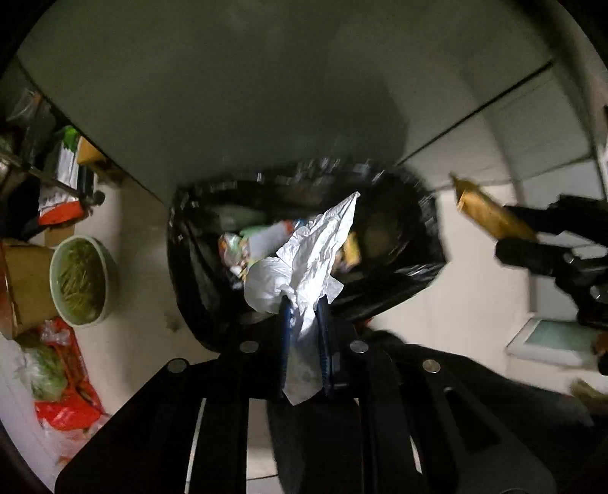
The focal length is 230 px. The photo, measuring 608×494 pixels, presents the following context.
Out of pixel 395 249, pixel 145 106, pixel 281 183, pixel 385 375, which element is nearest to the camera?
pixel 385 375

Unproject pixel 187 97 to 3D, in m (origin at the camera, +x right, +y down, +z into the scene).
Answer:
(-0.076, -0.097, 0.114)

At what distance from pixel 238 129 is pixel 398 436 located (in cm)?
21.2

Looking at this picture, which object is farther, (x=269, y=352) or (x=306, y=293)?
(x=306, y=293)

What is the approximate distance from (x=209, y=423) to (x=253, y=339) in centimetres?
4.1

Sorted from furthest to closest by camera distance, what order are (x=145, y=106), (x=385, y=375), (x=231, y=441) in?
(x=145, y=106), (x=385, y=375), (x=231, y=441)

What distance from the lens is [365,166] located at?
1.021 ft

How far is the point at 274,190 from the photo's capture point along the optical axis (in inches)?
11.64

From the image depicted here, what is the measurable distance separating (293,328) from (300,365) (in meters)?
0.019

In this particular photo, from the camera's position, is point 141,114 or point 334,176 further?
point 334,176

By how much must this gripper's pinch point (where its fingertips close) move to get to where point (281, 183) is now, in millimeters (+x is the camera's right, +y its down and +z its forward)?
(-30, -116, 158)

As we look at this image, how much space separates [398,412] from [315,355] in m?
0.056

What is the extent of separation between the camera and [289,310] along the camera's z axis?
0.343 feet

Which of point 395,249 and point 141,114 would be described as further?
point 395,249

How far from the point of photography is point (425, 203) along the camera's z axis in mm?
357

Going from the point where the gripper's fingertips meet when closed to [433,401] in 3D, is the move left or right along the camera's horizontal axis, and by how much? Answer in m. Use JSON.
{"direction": "right", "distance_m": 0.035}

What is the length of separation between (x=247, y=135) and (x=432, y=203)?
1.037ft

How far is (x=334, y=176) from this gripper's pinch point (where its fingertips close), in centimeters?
22.5

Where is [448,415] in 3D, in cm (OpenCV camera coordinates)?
(3.8, 4.4, 4.1)

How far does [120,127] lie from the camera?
10.9 cm

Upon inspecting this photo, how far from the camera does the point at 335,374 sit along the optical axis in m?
0.066

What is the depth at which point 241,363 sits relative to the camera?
0.225 ft

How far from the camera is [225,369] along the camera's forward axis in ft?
0.208

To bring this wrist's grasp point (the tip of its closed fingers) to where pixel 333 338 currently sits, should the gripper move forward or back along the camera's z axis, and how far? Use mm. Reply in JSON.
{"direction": "back", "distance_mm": 47}

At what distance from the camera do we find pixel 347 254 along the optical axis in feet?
1.836

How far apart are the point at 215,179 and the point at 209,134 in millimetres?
100

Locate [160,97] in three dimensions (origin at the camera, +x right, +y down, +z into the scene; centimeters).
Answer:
(-9.0, -9.4, 10.2)
